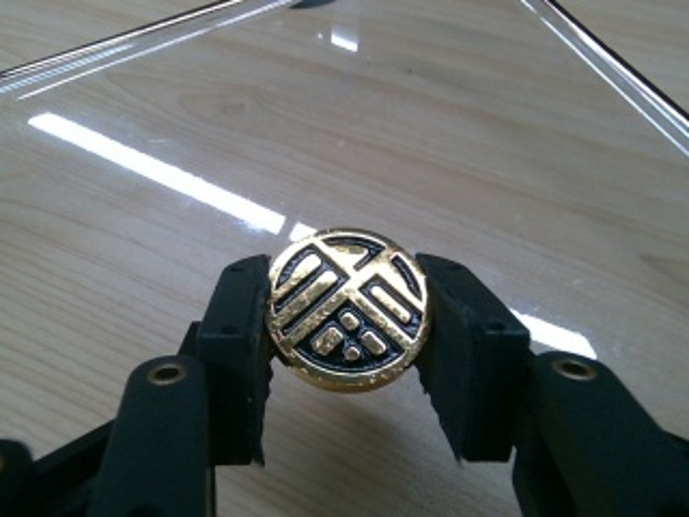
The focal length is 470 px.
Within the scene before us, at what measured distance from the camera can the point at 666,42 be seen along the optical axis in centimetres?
22.5

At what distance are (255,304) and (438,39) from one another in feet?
0.61

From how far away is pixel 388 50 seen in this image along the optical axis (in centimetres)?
21.4

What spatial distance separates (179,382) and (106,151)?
5.73 inches

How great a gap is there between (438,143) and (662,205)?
0.08m

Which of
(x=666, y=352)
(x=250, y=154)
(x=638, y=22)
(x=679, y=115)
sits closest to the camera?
(x=666, y=352)

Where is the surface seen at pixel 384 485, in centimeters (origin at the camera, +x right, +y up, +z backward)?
(1.0, -5.9, -12.3)

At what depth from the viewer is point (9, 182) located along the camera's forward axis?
0.543 feet

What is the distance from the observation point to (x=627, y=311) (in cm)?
15.3

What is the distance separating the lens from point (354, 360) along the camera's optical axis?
0.08m

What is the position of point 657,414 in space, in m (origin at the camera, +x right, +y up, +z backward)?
(0.086, -0.043, -0.138)

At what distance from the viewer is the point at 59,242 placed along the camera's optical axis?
15.3 centimetres

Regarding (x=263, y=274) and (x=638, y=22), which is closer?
(x=263, y=274)

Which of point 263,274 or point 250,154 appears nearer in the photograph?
point 263,274

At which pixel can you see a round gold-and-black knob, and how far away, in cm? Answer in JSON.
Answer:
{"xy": [347, 309], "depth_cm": 8.8}

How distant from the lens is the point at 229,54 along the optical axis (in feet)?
0.69

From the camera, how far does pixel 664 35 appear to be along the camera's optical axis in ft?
0.75

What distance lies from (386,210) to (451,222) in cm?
2.3
